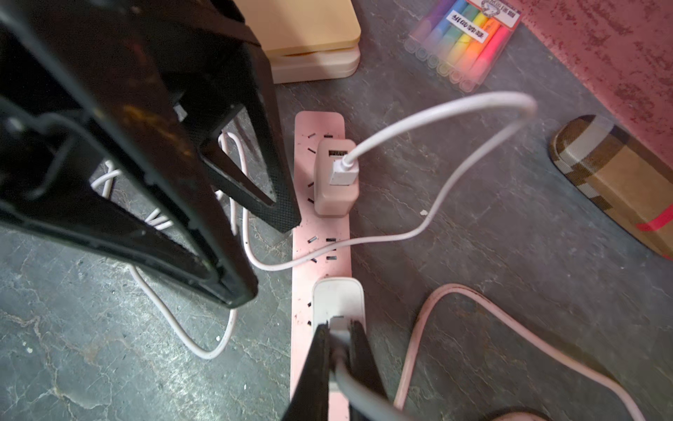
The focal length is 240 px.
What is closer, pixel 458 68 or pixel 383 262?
pixel 383 262

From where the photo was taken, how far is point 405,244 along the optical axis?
21.7 centimetres

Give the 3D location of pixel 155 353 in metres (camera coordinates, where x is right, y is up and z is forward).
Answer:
(-0.130, -0.101, 0.174)

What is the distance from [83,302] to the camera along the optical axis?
0.581 ft

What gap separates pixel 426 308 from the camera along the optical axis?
0.20 metres

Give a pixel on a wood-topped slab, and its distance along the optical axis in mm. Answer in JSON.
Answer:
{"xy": [313, 33], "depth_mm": 227}

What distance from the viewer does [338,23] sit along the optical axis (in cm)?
23.3

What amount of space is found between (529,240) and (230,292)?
275mm

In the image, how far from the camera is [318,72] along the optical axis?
24.4cm

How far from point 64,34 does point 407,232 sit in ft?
0.72

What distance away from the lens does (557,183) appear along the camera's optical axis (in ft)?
0.83

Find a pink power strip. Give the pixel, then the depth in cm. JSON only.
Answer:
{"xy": [317, 243], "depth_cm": 18.0}

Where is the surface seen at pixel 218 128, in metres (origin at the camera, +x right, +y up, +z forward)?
(-0.057, 0.036, 0.119)

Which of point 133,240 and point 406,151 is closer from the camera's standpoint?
point 133,240

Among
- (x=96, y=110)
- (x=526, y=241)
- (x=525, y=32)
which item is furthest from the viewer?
(x=525, y=32)

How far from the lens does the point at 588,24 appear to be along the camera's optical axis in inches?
11.32

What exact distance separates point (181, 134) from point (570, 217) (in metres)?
0.34

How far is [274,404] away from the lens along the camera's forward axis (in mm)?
174

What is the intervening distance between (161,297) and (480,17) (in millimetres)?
431
